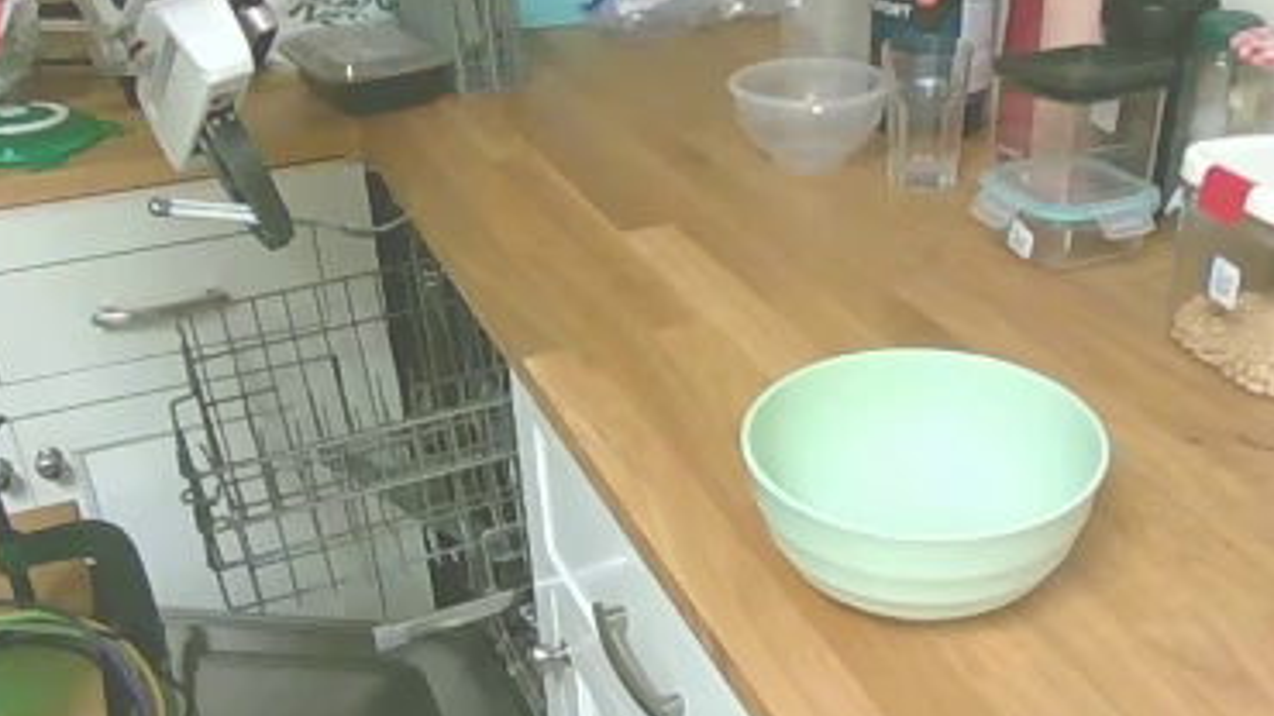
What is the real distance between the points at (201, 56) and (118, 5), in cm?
8.6
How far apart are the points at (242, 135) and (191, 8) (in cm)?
10.4
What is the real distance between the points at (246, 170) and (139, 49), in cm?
11.3
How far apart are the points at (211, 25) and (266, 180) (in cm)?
12.4
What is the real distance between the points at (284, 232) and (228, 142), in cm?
7.5
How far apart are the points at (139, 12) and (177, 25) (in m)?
0.050
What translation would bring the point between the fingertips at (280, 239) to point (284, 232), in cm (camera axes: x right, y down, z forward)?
0.5, -0.4, -0.7
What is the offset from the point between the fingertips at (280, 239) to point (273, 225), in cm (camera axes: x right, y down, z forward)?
-0.1, -0.9, -1.1
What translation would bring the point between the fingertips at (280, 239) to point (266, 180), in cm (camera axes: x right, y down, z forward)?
-0.6, -4.3, -1.2
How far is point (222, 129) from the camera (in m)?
0.992
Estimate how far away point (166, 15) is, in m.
0.921
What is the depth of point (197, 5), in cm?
93.3
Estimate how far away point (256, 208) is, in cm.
100.6
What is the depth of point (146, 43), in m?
0.982
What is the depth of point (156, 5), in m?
0.923
